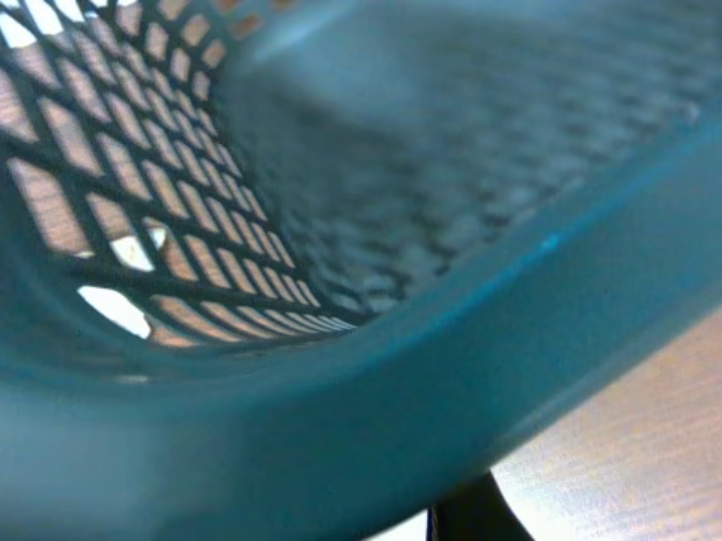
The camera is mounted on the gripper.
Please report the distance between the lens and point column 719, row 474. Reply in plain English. Roughly 11.0 in from the viewpoint.
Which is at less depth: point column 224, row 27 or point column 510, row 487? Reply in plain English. Point column 510, row 487 is closest.
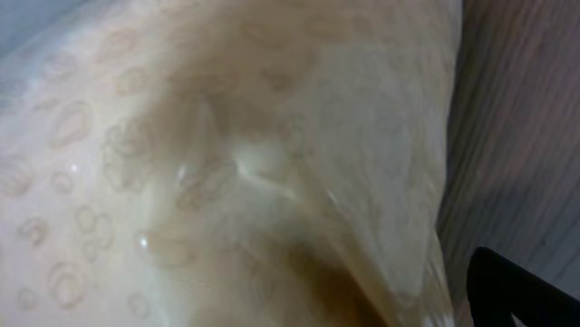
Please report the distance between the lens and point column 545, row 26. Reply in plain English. Roughly 3.9 in from the viewpoint.
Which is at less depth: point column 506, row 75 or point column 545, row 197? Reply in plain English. Point column 506, row 75 is closest.
